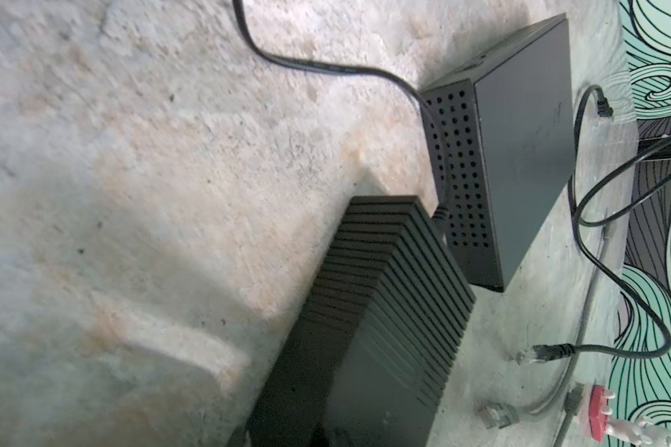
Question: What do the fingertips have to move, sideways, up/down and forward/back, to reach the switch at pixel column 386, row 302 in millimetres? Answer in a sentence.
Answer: In the end effector's own frame, reaching the switch at pixel column 386, row 302 takes a move of 29 mm to the right, 31 mm up and 18 mm forward.

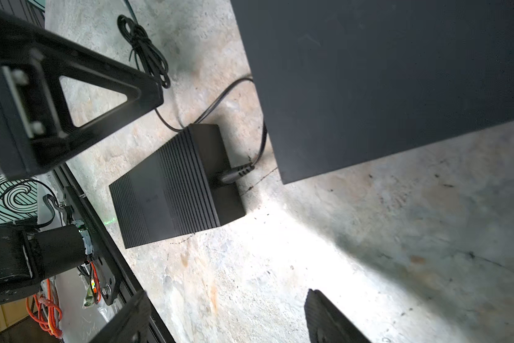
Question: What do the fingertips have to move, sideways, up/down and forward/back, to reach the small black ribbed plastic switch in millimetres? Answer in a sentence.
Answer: In the end effector's own frame, reaching the small black ribbed plastic switch takes a move of 36 mm to the left, 18 mm up and 76 mm forward.

